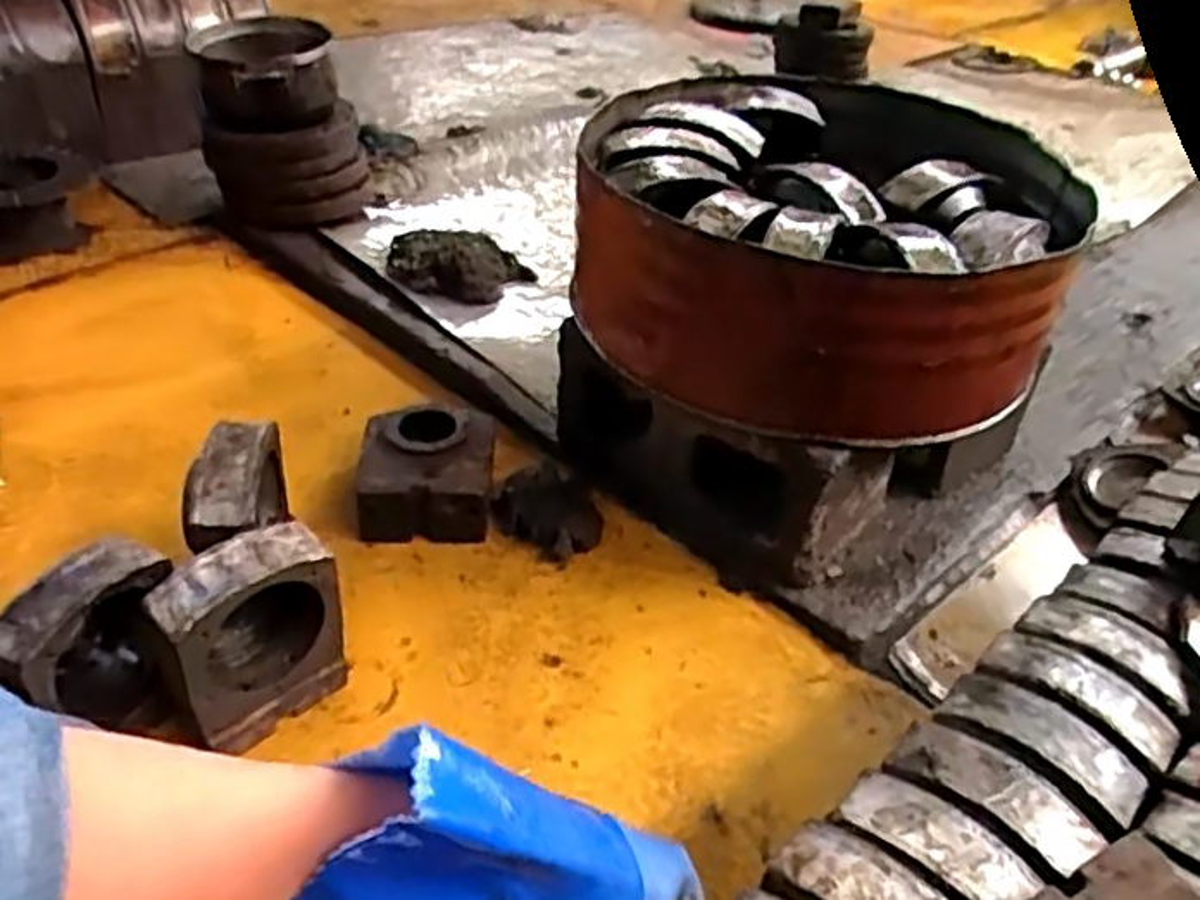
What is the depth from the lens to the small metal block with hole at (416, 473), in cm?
123.9
